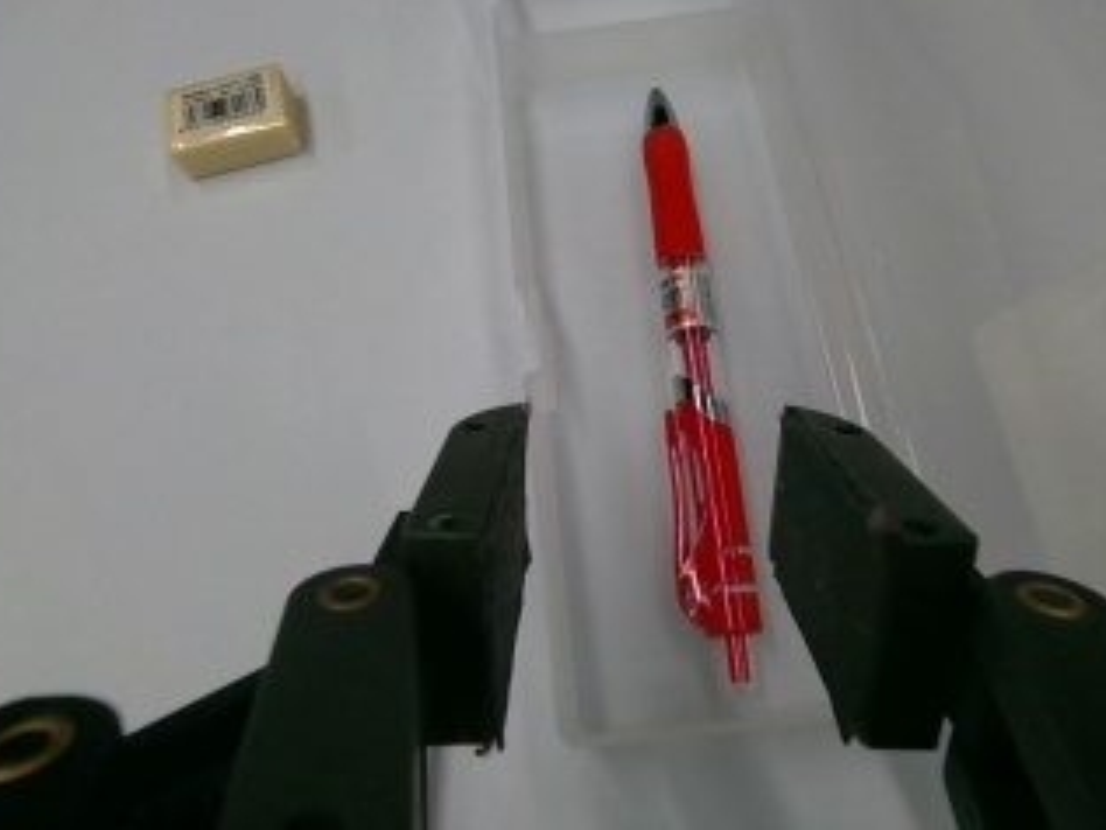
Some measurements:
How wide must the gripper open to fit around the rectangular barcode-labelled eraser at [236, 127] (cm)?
Maybe 2.3 cm.

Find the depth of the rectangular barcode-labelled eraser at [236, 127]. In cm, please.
Somewhere near 20.1 cm.

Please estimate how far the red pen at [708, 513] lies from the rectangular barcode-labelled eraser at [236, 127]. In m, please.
I get 0.158 m.

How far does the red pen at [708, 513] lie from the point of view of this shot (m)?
I'd say 0.159 m.

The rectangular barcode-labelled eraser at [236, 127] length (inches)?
It measures roughly 1.3 in.

